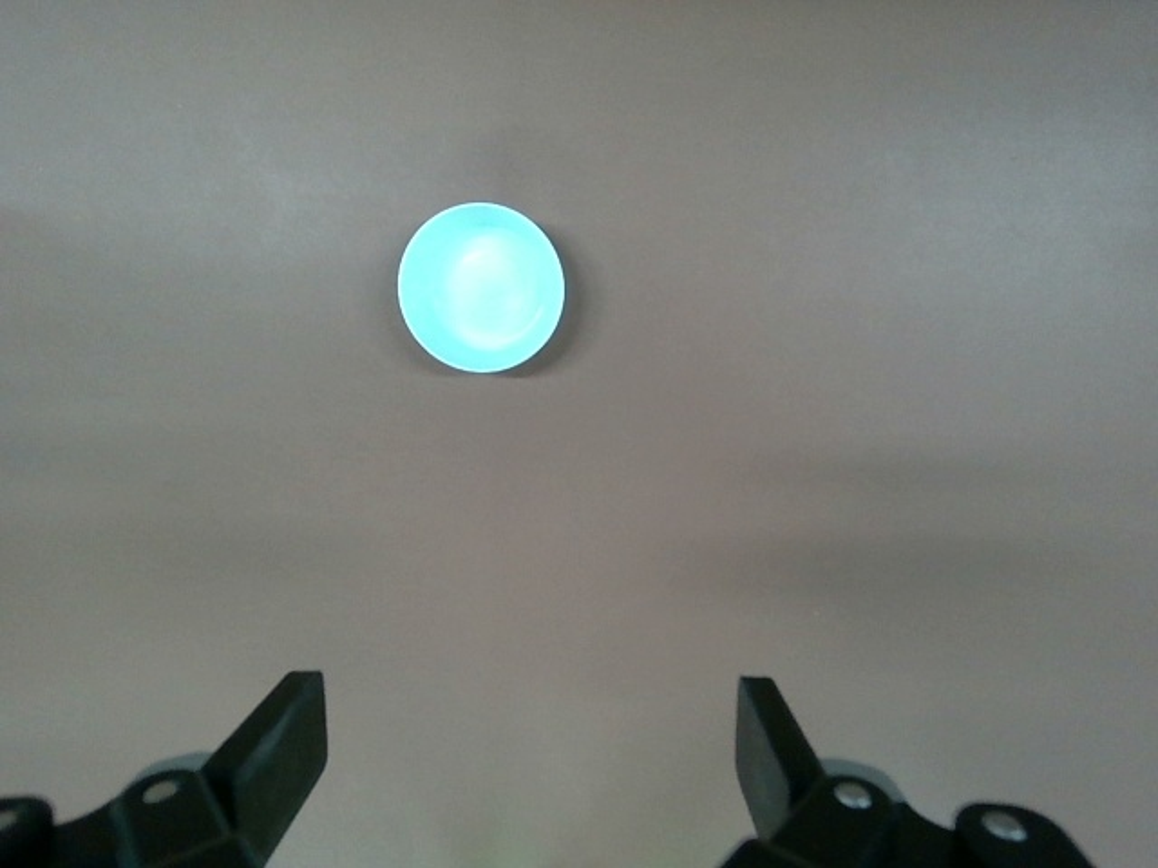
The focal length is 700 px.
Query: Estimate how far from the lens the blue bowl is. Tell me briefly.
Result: The blue bowl is at a depth of 53.3 cm.
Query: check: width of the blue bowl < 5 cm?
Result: no
